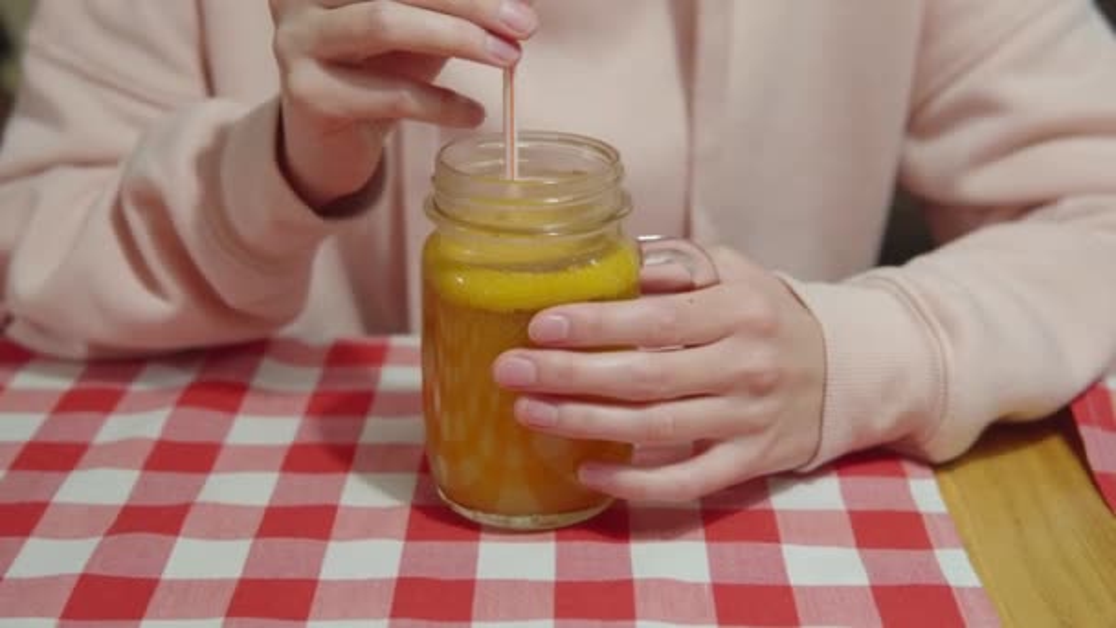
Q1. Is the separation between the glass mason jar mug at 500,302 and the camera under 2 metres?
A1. Yep

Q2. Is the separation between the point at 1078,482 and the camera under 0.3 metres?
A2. Nope

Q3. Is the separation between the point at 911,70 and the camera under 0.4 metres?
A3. Nope

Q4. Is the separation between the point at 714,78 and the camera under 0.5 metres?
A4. Nope

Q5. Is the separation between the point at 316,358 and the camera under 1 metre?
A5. Yep

